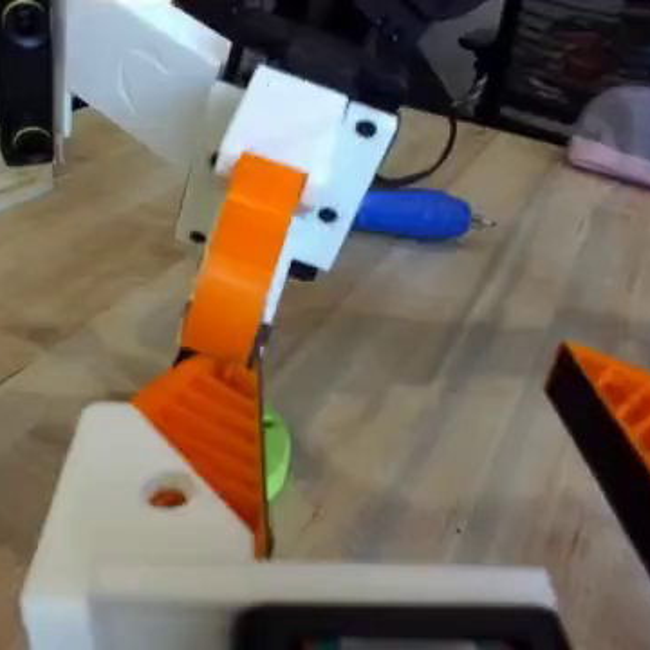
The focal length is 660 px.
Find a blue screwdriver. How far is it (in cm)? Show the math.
Location: (417, 213)
Opposite edges: (421, 241), (428, 191)
Size in pixels = sqrt((428 - 421)^2 + (241 - 191)^2) = 50 px
Physical size ≈ 4.6 cm
Depth = focal length * physical size / size in pixels = 660 * 4.6 / 50 = 60.7 cm
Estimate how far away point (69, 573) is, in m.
0.09
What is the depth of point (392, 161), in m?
0.79
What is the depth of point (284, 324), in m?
0.50
